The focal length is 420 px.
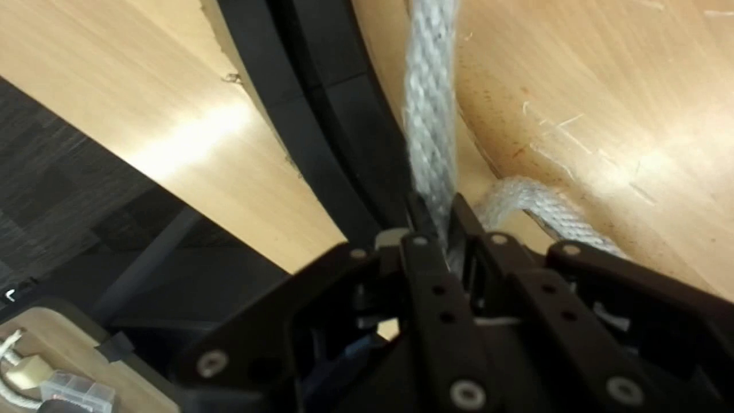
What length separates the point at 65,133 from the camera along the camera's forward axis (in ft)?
4.36

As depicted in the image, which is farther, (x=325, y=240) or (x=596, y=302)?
(x=325, y=240)

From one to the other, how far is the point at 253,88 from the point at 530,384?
0.21 metres

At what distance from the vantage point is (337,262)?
11.4cm

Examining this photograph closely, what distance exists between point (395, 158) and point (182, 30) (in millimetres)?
184

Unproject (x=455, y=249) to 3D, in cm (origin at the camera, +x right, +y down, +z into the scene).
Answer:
(3.2, 1.5, 15.7)

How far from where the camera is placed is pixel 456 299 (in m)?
0.09

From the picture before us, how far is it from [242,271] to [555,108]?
1213 millimetres

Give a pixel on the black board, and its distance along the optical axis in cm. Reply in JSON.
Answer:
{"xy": [338, 57], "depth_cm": 21.5}

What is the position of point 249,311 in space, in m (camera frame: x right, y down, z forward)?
(-0.027, 0.023, 0.095)

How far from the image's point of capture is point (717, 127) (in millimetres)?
277

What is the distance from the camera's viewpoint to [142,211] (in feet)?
4.75

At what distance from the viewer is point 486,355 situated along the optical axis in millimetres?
74

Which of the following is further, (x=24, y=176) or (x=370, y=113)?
(x=24, y=176)

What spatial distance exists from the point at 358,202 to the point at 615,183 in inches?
7.63

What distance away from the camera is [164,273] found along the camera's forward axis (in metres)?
1.35

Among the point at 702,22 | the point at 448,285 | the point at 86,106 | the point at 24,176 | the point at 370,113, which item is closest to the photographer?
the point at 448,285

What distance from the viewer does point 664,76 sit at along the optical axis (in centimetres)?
26.6
